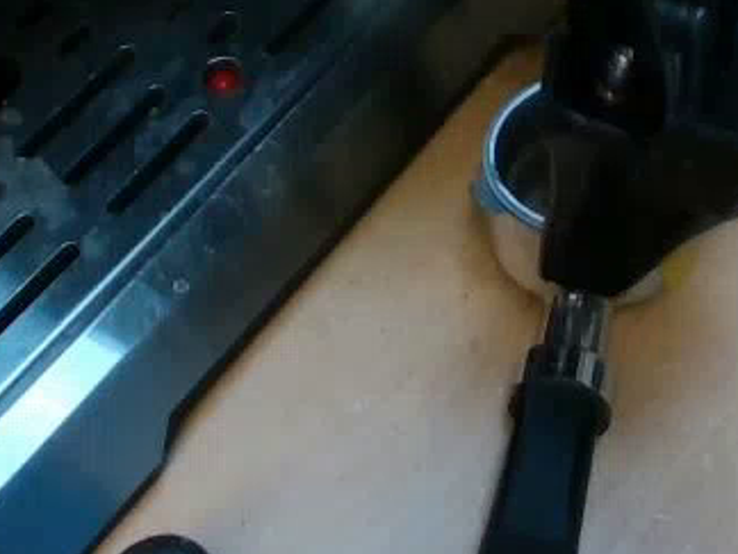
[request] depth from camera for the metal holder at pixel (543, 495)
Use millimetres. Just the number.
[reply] 328
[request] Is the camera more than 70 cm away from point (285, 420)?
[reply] no
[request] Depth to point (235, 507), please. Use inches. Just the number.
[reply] 14.2
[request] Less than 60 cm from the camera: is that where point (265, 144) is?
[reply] yes
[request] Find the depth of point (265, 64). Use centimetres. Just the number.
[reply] 36.6
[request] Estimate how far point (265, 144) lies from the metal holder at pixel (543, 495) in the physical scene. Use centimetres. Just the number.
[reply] 11.3
